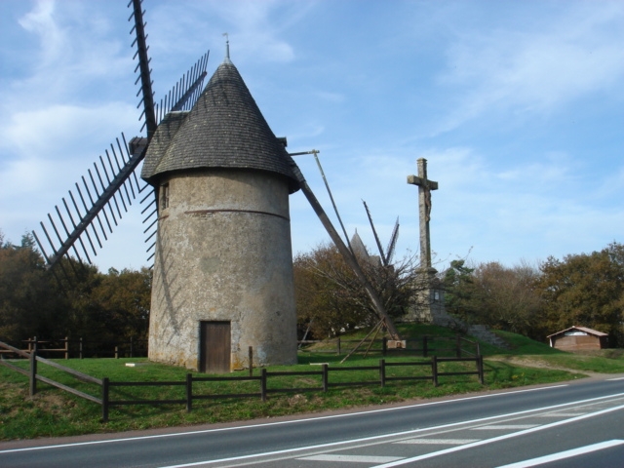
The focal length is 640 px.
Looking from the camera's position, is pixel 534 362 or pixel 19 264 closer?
pixel 534 362

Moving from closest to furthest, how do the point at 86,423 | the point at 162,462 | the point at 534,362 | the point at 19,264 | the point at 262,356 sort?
the point at 162,462, the point at 86,423, the point at 262,356, the point at 534,362, the point at 19,264

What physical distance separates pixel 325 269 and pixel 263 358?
855 inches

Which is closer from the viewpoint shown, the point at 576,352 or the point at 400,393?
the point at 400,393

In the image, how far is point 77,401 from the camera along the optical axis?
14.7 m

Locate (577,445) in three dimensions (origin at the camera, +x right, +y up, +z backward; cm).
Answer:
(401, -318, -958)

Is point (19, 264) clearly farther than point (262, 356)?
Yes

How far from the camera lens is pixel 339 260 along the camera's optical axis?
4481 centimetres

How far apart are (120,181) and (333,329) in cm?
2241

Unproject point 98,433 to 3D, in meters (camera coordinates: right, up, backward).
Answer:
(-4.51, -4.22, -13.45)

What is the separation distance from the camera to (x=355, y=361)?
915 inches

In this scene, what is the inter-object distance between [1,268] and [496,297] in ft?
129

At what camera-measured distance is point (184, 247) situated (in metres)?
21.2

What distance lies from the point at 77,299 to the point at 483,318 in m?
33.7

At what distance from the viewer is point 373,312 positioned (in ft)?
115

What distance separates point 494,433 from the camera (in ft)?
35.9

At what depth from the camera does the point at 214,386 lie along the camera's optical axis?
672 inches

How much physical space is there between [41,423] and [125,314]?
28.5 metres

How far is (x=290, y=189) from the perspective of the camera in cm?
2448

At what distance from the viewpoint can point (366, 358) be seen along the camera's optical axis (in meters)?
25.3

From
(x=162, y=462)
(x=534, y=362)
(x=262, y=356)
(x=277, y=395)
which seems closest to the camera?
(x=162, y=462)

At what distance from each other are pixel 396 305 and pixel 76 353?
17614mm

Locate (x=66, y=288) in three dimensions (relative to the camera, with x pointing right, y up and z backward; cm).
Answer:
(-1417, -313, -3669)
